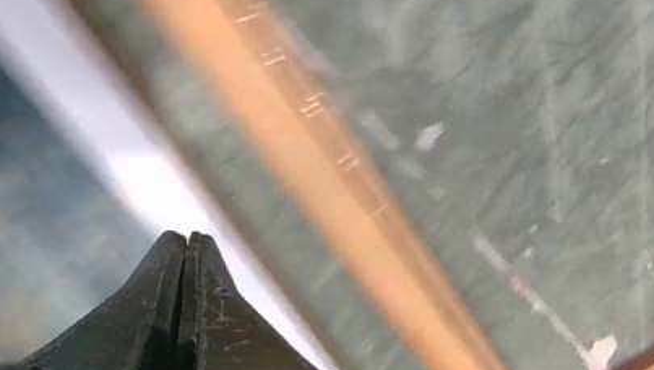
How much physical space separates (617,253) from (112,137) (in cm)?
17.2

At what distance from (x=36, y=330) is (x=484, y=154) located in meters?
0.138

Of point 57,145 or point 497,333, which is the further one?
point 497,333

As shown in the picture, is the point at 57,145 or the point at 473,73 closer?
the point at 57,145

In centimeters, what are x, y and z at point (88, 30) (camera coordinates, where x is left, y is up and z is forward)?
(5.5, 3.6, 15.4)

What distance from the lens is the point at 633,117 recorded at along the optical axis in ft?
0.725

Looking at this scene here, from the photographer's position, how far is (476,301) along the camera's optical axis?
0.240 metres

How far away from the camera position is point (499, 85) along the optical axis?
199 mm

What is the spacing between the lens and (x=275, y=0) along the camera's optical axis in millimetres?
166

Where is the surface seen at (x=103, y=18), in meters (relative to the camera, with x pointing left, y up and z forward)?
(0.051, 0.038, 0.154)

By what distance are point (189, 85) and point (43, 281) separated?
68 mm

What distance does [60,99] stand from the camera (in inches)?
6.29

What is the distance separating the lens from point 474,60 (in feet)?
0.633

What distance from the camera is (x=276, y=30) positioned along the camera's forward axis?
0.169 metres

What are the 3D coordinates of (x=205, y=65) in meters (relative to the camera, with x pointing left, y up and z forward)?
(0.030, 0.029, 0.168)

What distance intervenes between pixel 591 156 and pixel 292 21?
0.106 metres

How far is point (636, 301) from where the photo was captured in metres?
0.266

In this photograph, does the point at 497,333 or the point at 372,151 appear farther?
the point at 497,333

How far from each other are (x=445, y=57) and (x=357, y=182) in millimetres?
41

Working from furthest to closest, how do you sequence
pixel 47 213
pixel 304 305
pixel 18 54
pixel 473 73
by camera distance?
1. pixel 304 305
2. pixel 473 73
3. pixel 47 213
4. pixel 18 54

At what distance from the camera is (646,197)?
0.789 feet

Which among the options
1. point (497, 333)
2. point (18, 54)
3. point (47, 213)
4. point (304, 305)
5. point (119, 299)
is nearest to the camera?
point (119, 299)

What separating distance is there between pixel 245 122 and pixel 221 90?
0.012 meters
